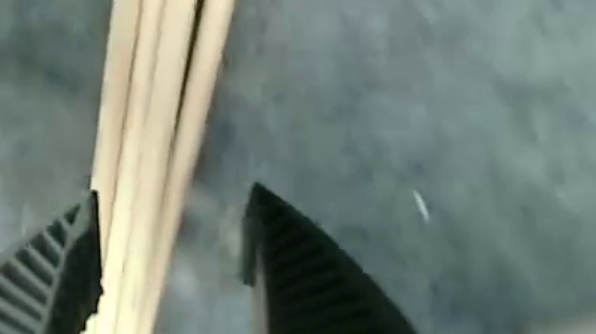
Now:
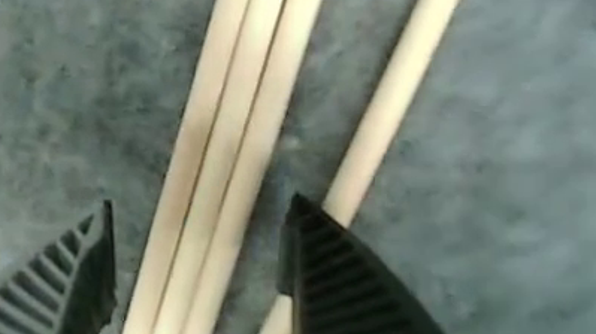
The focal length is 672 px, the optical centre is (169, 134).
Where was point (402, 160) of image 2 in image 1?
[284, 51]
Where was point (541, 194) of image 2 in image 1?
[398, 66]
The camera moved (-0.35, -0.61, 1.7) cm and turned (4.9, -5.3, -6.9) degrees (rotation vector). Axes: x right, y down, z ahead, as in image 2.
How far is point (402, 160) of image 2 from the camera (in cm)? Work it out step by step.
Match in image 1: (284, 51)
Lens distortion: small
Without the rotation = (284, 51) rotated by (-4.9, 5.3, 6.9) degrees = (354, 126)
Parallax in x = 354 - 402 = -48 px
Pixels from centre = 354 - 169 = 185 px
Depth = (focal length × move right - pixels from centre × move ahead) / parallax = (672 × (-0.35) - 185 × 1.7) / (-48) = (-235.2 - 314.5) / (-48) = -549.7 / (-48) = 11.5 cm
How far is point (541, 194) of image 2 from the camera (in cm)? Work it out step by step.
Match in image 1: (398, 66)
Lens distortion: small
Without the rotation = (398, 66) rotated by (-4.9, 5.3, 6.9) degrees = (472, 155)
Parallax in x = 472 - 541 = -69 px
Pixels from centre = 472 - 169 = 303 px
Depth = (focal length × move right - pixels from centre × move ahead) / parallax = (672 × (-0.35) - 303 × 1.7) / (-69) = (-235.2 - 515.1) / (-69) = -750.3 / (-69) = 10.9 cm
